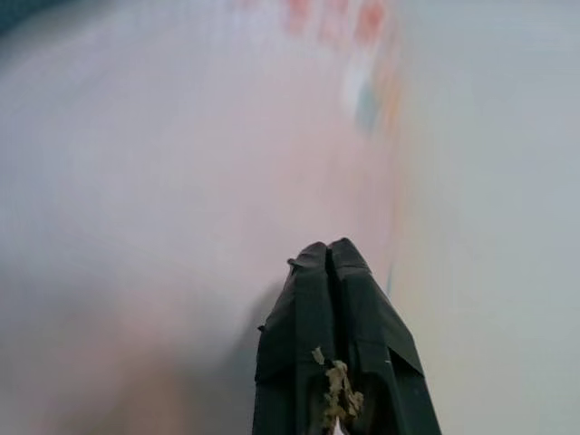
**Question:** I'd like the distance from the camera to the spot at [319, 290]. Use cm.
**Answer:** 7.5 centimetres

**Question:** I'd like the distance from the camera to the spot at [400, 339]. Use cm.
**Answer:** 7.0 centimetres

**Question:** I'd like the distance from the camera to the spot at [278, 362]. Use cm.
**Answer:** 6.5 centimetres

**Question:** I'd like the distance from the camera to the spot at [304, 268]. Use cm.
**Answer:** 8.2 centimetres

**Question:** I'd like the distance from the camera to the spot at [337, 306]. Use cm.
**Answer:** 7.5 centimetres

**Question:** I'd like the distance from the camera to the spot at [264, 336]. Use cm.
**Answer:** 7.3 centimetres

